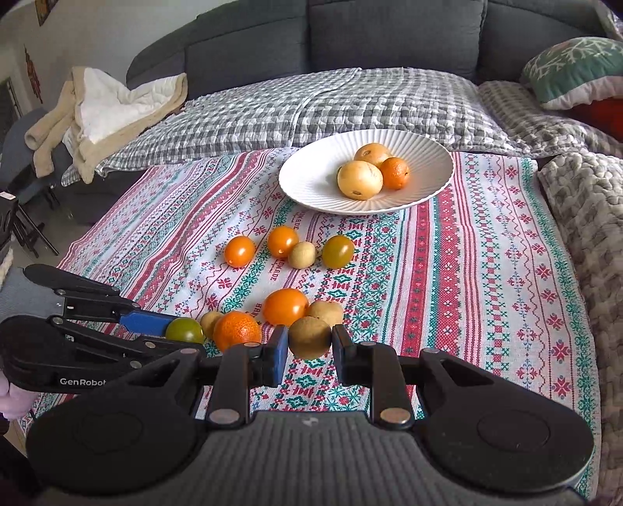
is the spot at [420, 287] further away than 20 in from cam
No
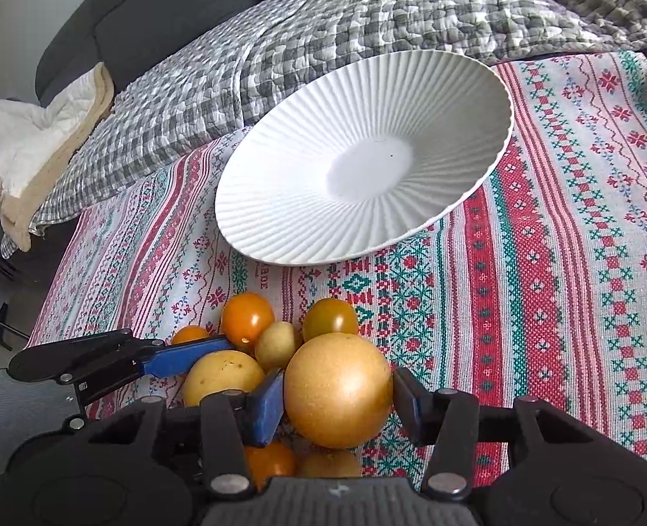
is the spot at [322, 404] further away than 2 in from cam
Yes
